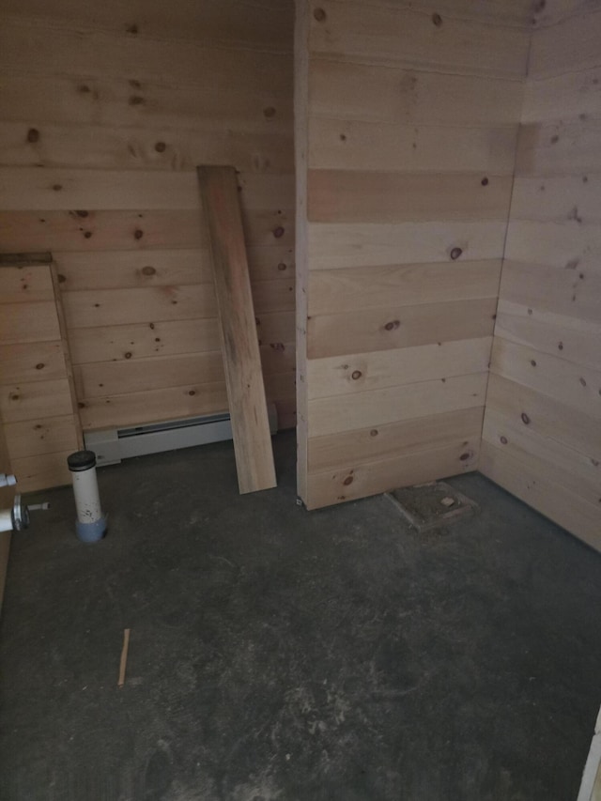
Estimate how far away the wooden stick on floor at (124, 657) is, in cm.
151.6
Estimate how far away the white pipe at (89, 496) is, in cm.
195.3
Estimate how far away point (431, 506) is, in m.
2.178
